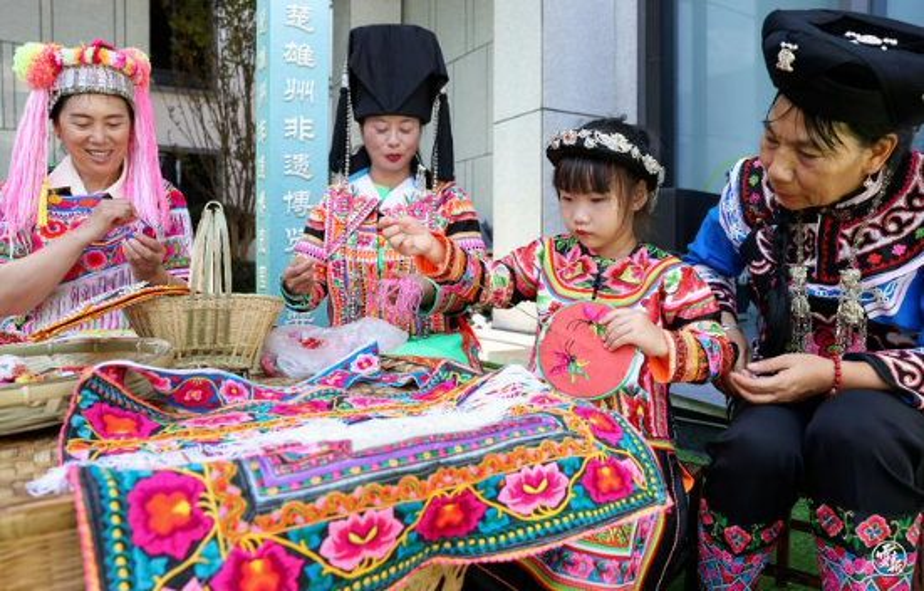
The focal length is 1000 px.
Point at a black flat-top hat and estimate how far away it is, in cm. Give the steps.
Position in the image: (394, 88)
Edge pixels: (393, 26), (440, 178)
Size in pixels = √((440 - 393)² + (178 - 26)²) = 159 px
Real size ≈ 36.7 cm
Depth = focal length × real size / size in pixels = 1000 × 36.7 / 159 = 230.8 cm
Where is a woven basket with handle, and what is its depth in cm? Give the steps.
Position in the image: (210, 308)
Edge pixels: (210, 202), (210, 366)
Size in pixels = 366 - 202 = 164 px
Real size ≈ 29.3 cm
Depth = focal length × real size / size in pixels = 1000 × 29.3 / 164 = 178.7 cm
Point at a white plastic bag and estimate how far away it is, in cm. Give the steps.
Position in the image: (324, 345)
Edge pixels: (260, 360), (406, 333)
Size in pixels = √((406 - 260)² + (360 - 333)²) = 148 px
Real size ≈ 29.0 cm
Depth = focal length × real size / size in pixels = 1000 × 29.0 / 148 = 195.9 cm
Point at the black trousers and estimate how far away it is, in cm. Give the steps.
Position in the image: (819, 459)
Edge pixels: (706, 470), (923, 445)
Size in pixels = √((923 - 706)² + (470 - 445)²) = 218 px
Real size ≈ 35.1 cm
Depth = focal length × real size / size in pixels = 1000 × 35.1 / 218 = 161.0 cm
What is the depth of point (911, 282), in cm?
171.4
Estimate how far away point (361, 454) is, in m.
1.292
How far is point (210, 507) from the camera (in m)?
1.186
